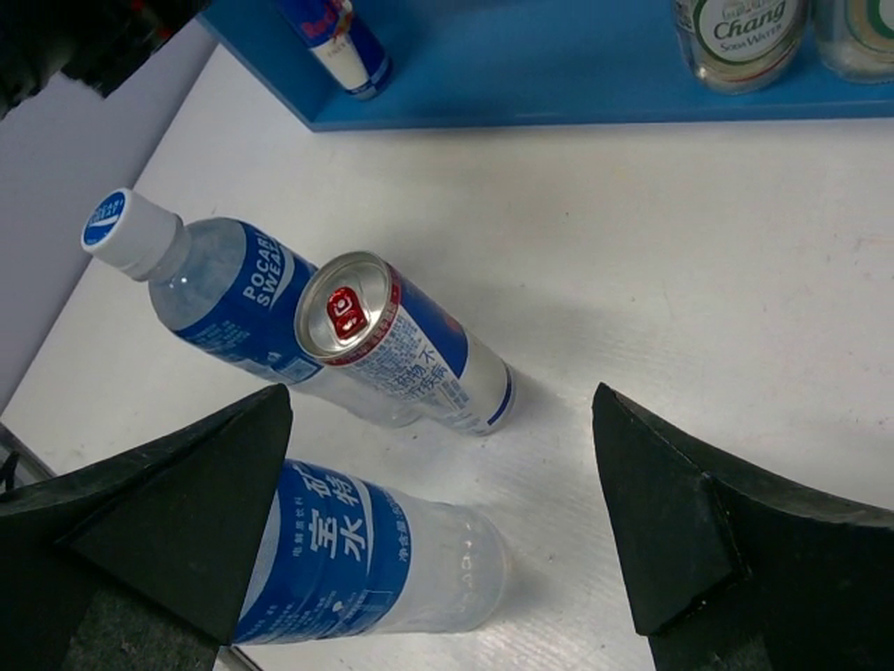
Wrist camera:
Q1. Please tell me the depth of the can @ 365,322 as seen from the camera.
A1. 226 mm

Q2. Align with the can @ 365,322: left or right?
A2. Left

